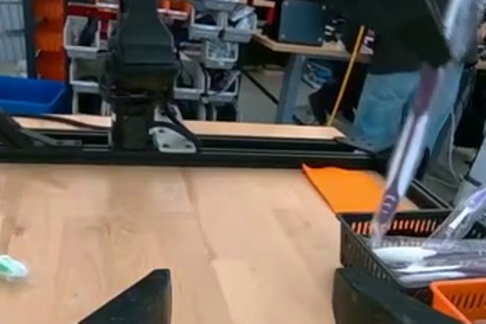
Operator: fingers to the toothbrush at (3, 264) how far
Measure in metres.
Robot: 0.317
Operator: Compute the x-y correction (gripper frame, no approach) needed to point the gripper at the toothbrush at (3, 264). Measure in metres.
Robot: 0.180 to the left, 0.118 down
